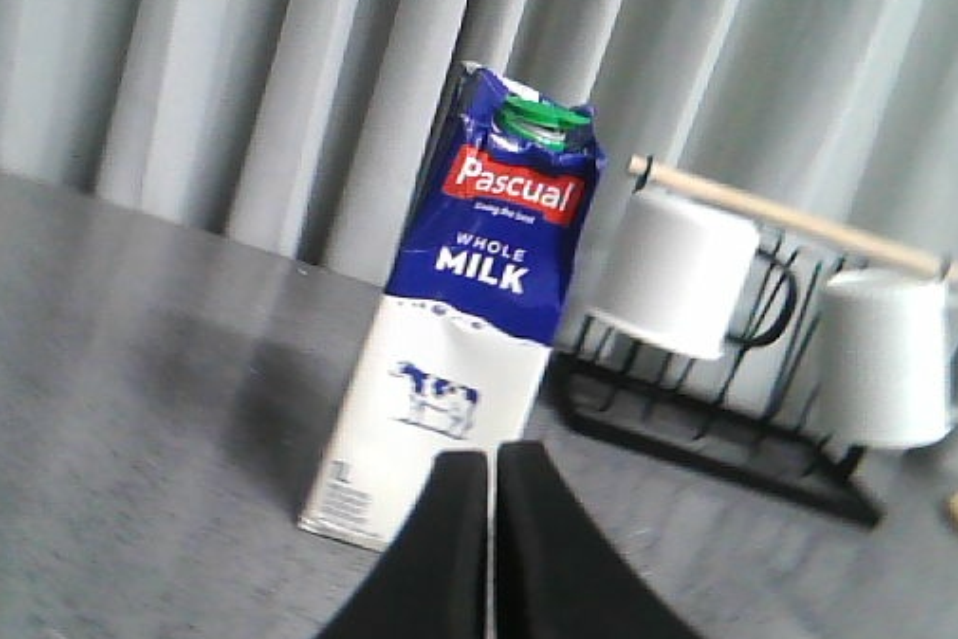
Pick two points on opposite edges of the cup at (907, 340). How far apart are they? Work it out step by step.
Actual size ≈ 10.8 cm
Opposite edges: (905, 447), (909, 278)
Size in the image = √((909 - 905)² + (447 - 278)²) = 169 px
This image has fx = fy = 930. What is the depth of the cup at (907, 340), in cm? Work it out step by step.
Depth = focal length × actual size / size in the image = 930 × 10.8 / 169 = 59.4 cm
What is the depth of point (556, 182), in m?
0.365
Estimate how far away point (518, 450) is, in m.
0.115
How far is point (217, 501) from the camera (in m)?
0.383
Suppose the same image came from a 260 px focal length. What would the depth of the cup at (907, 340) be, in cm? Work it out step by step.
Depth = focal length × actual size / size in the image = 260 × 10.8 / 169 = 16.6 cm
